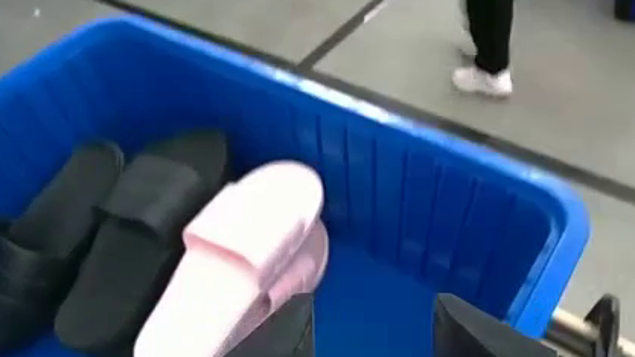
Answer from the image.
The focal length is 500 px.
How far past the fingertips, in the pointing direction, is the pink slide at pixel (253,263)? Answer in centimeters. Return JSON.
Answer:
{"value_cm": 31.9}
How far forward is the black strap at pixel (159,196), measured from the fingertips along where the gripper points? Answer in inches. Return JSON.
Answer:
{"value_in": 14.7}
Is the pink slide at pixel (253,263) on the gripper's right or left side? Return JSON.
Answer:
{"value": "left"}
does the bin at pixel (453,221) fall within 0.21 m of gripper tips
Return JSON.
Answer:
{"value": false}
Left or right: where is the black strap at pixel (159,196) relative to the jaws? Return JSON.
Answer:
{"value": "left"}
